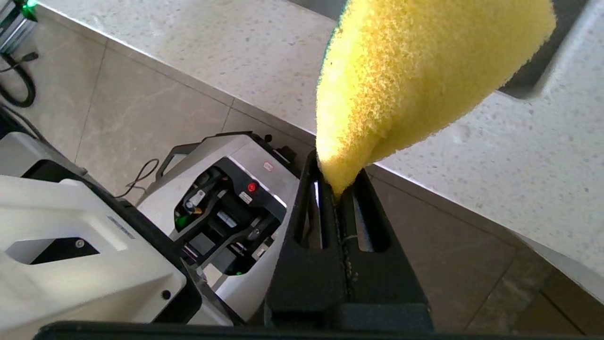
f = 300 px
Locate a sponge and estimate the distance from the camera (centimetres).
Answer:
(411, 71), 7.8 cm
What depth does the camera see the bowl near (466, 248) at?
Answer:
This photo doesn't show any bowl.
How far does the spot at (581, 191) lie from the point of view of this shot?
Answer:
26.2 cm
